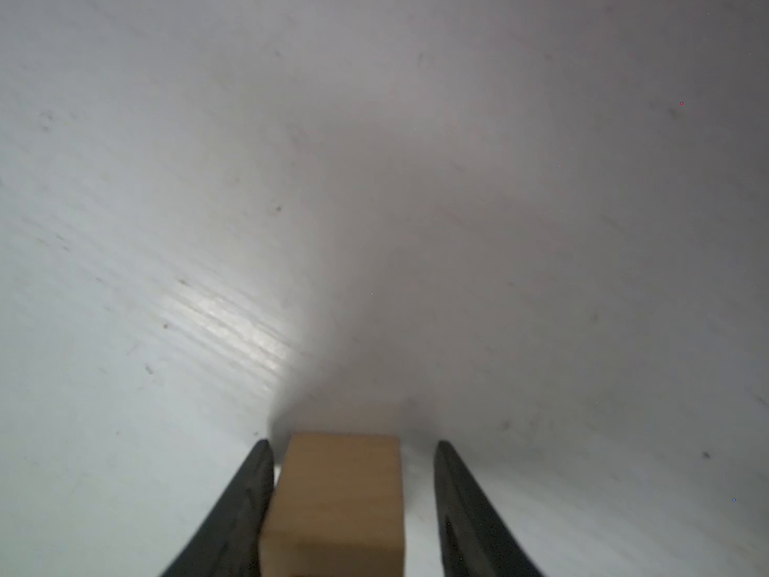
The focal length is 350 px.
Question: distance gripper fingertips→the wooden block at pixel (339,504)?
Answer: Approximately 0.7 in

